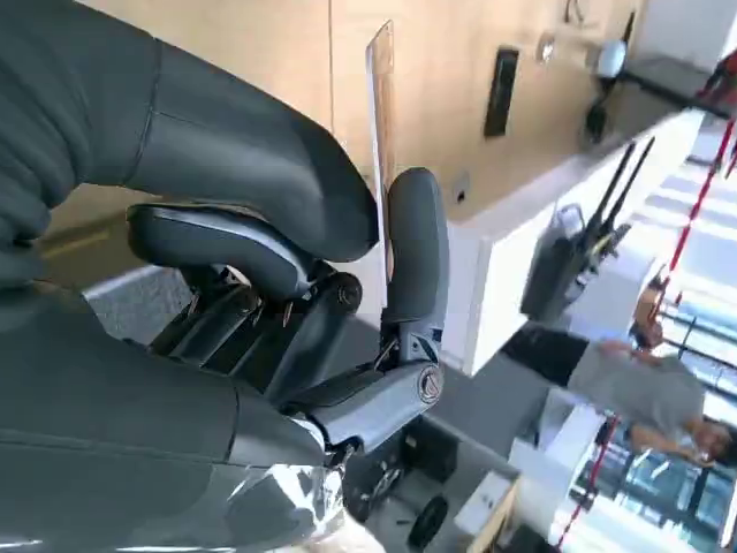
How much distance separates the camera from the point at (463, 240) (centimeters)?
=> 59.3 cm
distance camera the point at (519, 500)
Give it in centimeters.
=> 338.2 cm
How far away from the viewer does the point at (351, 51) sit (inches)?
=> 25.8 in
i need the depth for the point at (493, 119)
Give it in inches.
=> 40.1 in
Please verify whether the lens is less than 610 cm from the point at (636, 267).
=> yes
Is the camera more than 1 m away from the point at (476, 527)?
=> yes
